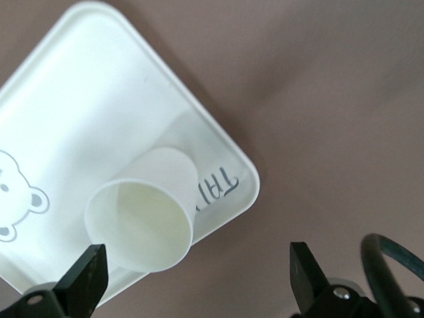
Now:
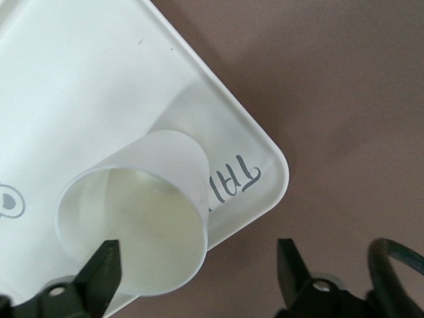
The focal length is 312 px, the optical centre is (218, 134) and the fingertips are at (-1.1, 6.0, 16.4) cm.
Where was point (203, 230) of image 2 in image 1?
[190, 228]
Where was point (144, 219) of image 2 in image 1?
[146, 217]
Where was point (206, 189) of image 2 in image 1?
[194, 195]
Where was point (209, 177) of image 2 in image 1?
[198, 185]
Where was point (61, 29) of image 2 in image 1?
[84, 70]
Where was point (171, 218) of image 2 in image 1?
[167, 216]
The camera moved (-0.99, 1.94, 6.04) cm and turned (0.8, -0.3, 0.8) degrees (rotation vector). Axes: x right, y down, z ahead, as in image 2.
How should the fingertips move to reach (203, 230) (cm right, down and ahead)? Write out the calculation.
Match in image 1: (190, 228)
Lens distortion: small
Corrected for the turn = (190, 228) rotated by (-0.8, 0.3, -0.8) degrees = (193, 233)
Parallax in x = 193 - 203 = -10 px
Pixels from centre = 193 - 218 = -25 px
Depth = (focal length * move right - pixels from centre * move ahead) / parallax = (312 * (-0.99) - (-25) * 6.04) / (-10) = (-308.88 - (-151)) / (-10) = -157.88 / (-10) = 15.8 cm
Right of the camera = (x - centre x) * depth / focal length = (203 - 218) * 15.8 / 312 = -0.8 cm
Down from the camera = (y - centre y) * depth / focal length = (230 - 134) * 15.8 / 312 = 4.9 cm
Offset = (right, down, depth) - fingertips = (-0.8, 4.9, 15.8) - (-1.1, 6.0, 16.4) = (0.3, -1.1, -0.6) cm
If I closed now, would that point be between the fingertips? maybe
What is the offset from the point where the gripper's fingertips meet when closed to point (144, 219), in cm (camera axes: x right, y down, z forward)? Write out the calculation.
Match in image 1: (146, 217)
Lens distortion: small
Corrected for the turn = (146, 217) rotated by (-0.8, 0.3, -0.8) degrees = (149, 223)
Parallax in x = 149 - 144 = 5 px, too small to triangulate
Depth by eye: about 20.2 cm
Right of the camera = (x - centre x) * depth / focal length = (144 - 218) * 20.2 / 312 = -4.8 cm
Down from the camera = (y - centre y) * depth / focal length = (219 - 134) * 20.2 / 312 = 5.5 cm
Offset = (right, down, depth) - fingertips = (-4.8, 5.5, 20.2) - (-1.1, 6.0, 16.4) = (-3.7, -0.5, 3.8) cm
If I closed now, would that point be between the fingertips? no
